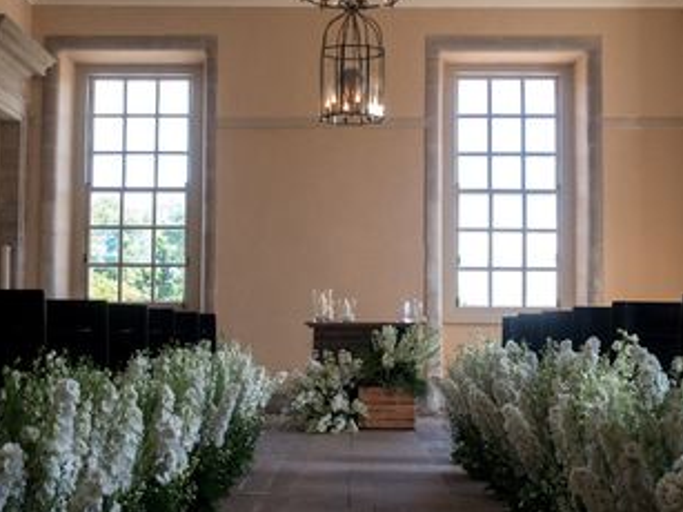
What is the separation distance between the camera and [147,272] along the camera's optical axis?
1574 centimetres

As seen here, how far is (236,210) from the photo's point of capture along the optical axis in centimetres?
1525

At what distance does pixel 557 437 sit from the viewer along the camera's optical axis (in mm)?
4367

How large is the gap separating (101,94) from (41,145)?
118 cm

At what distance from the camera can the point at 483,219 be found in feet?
51.5

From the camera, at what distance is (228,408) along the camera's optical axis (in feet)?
22.8

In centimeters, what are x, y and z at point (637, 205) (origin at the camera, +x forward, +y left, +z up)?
(1508, -331, 56)

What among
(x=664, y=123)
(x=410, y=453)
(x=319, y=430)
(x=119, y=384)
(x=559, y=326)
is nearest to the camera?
(x=119, y=384)

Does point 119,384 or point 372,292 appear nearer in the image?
point 119,384

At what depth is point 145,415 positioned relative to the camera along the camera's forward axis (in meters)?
4.88

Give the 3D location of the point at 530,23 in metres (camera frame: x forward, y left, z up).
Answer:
(15.30, -2.15, 2.64)

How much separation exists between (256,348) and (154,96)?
3256 millimetres

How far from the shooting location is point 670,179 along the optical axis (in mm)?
15074

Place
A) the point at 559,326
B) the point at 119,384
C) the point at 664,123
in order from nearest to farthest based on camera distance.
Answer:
the point at 119,384 → the point at 559,326 → the point at 664,123

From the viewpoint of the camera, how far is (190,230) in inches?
612

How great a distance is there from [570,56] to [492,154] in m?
1.43

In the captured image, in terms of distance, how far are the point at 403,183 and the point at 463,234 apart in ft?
3.34

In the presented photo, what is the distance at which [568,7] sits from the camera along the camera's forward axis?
15250 mm

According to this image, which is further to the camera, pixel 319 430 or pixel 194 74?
pixel 194 74

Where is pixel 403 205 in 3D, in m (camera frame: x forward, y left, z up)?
(15.22, -0.70, 0.57)

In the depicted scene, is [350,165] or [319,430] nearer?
[319,430]

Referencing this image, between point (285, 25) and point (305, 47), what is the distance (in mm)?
354

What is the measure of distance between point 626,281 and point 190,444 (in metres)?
10.5
